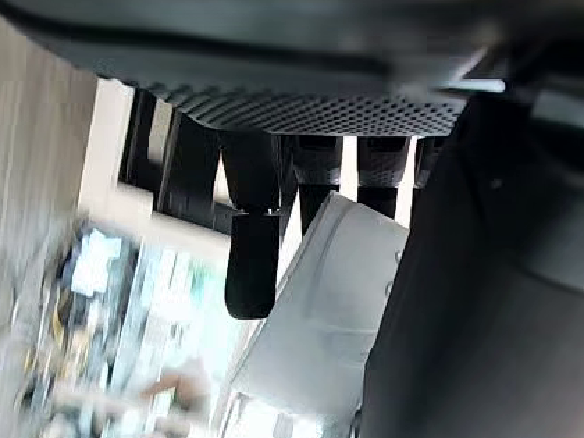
point-to-point distance pixel 262,148–the cup located at 323,321 (m) = 0.053
pixel 285,117 depth (from camera) (m) = 0.091
distance camera to pixel 193,63 (m) = 0.056
the cup located at 323,321 camera range (m) = 0.109
depth separation pixel 341,103 to pixel 262,148 (m) = 0.047
pixel 301,269 z-depth (m) = 0.114
pixel 321,381 camera range (m) = 0.106
